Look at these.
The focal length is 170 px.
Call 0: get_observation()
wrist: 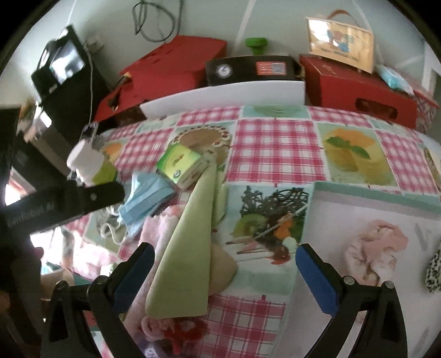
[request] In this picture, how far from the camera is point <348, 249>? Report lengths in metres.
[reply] It's 0.111 meters away.
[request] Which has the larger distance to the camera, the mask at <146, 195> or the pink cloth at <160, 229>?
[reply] Looks like the mask.
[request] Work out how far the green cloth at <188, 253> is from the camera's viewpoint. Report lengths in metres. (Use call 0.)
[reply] 0.130 meters, roughly.
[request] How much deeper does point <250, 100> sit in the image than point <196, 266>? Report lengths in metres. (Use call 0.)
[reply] Looks like 0.175 meters.
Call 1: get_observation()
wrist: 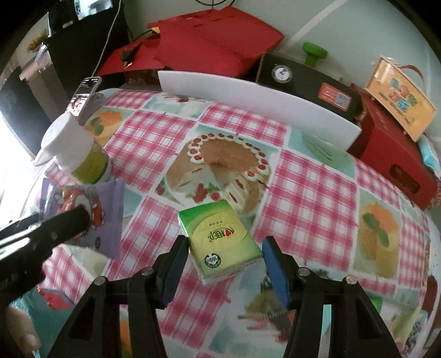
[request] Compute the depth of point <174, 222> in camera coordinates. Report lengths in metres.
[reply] Approximately 0.162 meters.
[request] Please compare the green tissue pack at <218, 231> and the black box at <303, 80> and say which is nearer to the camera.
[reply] The closer one is the green tissue pack.
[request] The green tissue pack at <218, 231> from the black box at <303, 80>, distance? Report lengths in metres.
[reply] ~0.248 meters
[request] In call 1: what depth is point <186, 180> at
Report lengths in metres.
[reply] Roughly 0.183 meters.
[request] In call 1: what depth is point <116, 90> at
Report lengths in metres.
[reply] Looks like 0.284 meters.
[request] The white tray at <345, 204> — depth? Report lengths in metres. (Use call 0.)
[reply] Roughly 0.144 meters from the viewpoint.
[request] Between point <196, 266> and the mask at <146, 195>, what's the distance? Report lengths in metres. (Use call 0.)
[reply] They're about 0.116 meters apart.
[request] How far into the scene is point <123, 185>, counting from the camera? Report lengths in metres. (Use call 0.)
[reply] 0.254 meters.
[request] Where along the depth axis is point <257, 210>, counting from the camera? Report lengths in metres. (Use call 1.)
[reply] It's about 0.168 meters away.
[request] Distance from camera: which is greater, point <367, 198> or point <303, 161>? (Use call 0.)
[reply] The more distant is point <303, 161>.
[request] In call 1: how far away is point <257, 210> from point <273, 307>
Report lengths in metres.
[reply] About 0.098 meters.
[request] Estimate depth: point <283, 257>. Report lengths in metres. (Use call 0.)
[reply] Close to 0.140 meters.
